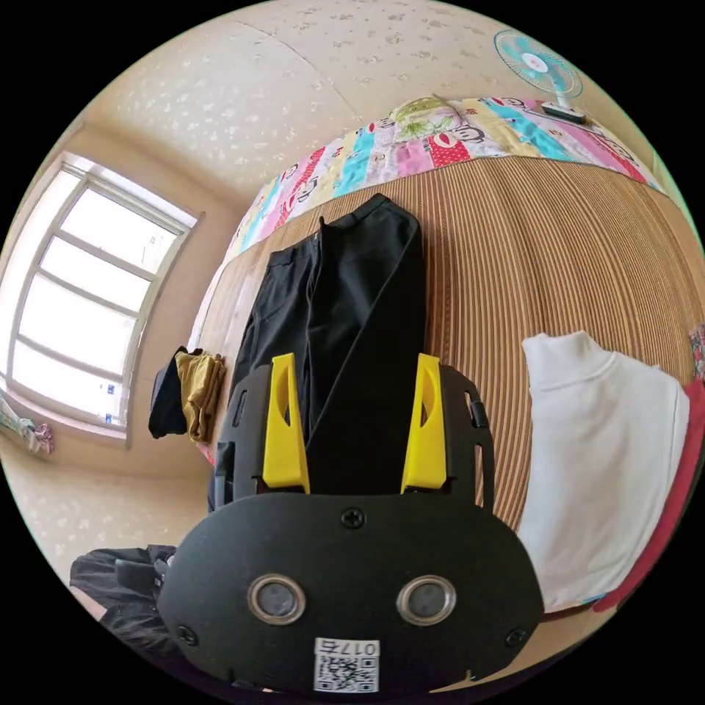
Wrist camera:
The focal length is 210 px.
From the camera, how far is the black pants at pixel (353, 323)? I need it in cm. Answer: approximately 30.5cm
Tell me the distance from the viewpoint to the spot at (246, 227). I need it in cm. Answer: approximately 92.5cm
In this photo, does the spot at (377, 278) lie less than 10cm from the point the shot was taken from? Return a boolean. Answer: false
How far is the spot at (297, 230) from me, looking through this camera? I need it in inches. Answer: approximately 21.5in
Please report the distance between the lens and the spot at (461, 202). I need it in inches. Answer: approximately 11.1in
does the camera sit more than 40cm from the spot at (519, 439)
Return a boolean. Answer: false
